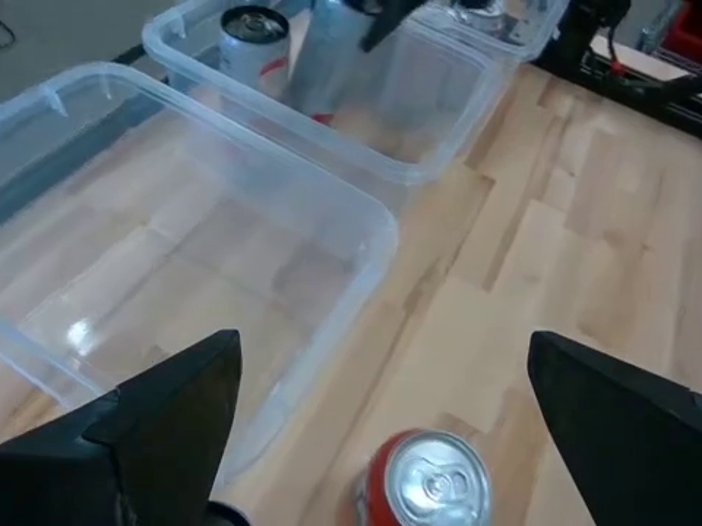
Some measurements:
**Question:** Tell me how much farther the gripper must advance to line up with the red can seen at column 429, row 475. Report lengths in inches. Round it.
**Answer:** approximately 4 in

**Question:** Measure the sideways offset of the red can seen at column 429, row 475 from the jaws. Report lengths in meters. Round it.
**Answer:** right: 0.03 m

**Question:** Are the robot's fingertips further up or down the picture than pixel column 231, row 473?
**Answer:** up

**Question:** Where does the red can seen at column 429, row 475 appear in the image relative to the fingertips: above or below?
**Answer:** below

